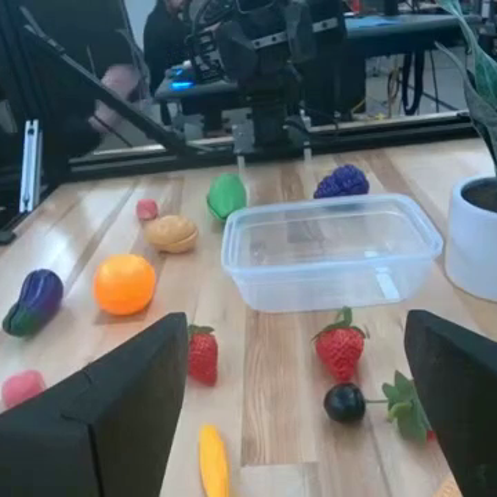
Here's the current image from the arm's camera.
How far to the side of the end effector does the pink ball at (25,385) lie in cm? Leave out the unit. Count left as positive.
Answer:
16.7
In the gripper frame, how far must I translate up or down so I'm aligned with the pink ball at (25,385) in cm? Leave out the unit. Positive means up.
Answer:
-13.6
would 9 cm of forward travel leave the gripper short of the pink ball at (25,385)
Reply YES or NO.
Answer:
YES
